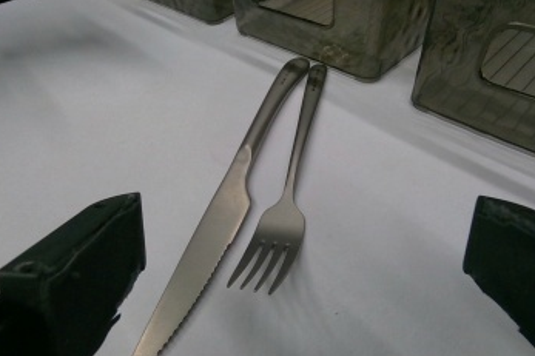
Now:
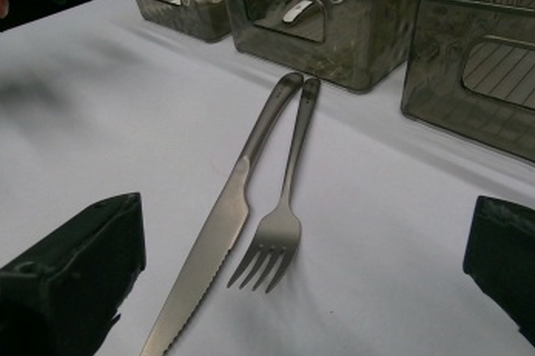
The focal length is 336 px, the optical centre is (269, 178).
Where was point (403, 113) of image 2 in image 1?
[413, 104]
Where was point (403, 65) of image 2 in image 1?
[414, 53]
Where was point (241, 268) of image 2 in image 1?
[242, 266]
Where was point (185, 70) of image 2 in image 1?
[185, 52]
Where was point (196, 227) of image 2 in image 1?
[194, 219]
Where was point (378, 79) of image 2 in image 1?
[388, 67]
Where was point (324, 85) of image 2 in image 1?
[331, 72]
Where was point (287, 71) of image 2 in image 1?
[292, 56]
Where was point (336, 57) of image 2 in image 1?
[345, 43]
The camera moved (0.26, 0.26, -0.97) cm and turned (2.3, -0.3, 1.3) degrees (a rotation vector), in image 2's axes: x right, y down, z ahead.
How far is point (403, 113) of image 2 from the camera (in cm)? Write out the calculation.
Same point in image 1: (413, 104)
Lens distortion: small
With the camera's turn undone = (413, 104) rotated by (-2.3, 0.3, -1.3) degrees = (412, 115)
Parallax in x = 412 − 403 = 9 px, too small to triangulate
Depth ≈ 22.3 cm
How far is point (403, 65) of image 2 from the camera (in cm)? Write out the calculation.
Same point in image 1: (414, 53)
Lens distortion: small
With the camera's turn undone = (414, 53) rotated by (-2.3, 0.3, -1.3) degrees = (411, 65)
Parallax in x = 411 − 403 = 8 px, too small to triangulate
Depth ≈ 26.6 cm
